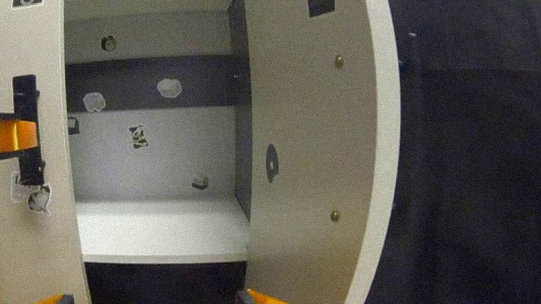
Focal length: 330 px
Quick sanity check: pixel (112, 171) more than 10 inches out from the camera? Yep
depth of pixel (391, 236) 39.9 inches
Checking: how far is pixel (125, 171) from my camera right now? 24.0 inches
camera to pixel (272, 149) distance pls 12.7 inches
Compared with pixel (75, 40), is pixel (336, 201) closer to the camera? Yep
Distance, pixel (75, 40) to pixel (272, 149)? 20.1 inches
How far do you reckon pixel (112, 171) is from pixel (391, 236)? 35.1 inches
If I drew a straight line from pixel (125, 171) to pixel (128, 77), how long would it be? 8.7 inches
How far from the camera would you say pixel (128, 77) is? 22.9 inches
